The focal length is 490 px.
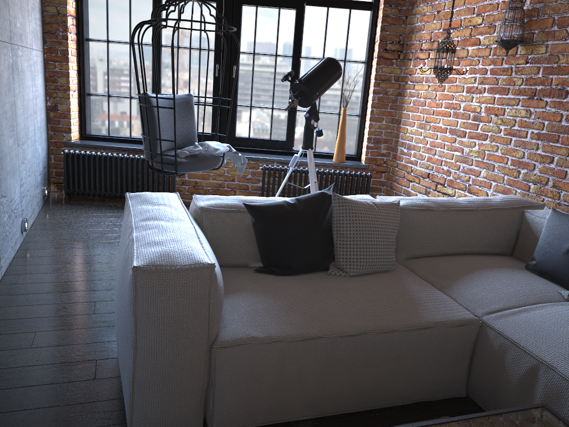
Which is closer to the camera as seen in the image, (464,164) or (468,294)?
(468,294)

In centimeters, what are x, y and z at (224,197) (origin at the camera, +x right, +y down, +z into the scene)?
(-30, -10, 245)

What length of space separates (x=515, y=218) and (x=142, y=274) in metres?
2.21

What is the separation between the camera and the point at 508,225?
9.21 ft

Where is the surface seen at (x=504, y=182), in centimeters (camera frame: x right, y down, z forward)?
(153, -24, 343)

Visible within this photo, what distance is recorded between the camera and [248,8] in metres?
39.7

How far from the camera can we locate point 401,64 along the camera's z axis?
4.66 meters

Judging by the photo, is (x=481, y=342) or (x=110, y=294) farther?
(x=110, y=294)

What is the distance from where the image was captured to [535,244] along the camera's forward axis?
2711 mm

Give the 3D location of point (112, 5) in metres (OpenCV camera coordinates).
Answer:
(-13.23, -16.25, 37.90)

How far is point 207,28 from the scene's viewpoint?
131 feet

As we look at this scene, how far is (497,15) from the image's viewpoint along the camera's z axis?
11.4ft

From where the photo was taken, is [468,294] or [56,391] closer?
[56,391]

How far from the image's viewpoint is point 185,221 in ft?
6.72

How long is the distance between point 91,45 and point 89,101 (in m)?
37.6

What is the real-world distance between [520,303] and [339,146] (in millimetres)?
2988

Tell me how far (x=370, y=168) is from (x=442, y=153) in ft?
3.10

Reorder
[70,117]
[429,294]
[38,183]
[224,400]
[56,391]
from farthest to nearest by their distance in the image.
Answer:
[70,117]
[38,183]
[429,294]
[56,391]
[224,400]

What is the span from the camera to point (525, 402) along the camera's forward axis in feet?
5.82

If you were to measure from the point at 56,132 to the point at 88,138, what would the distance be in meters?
0.32

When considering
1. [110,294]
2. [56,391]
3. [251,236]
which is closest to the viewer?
[56,391]

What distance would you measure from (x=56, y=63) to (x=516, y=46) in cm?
396

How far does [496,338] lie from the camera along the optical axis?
1930 mm
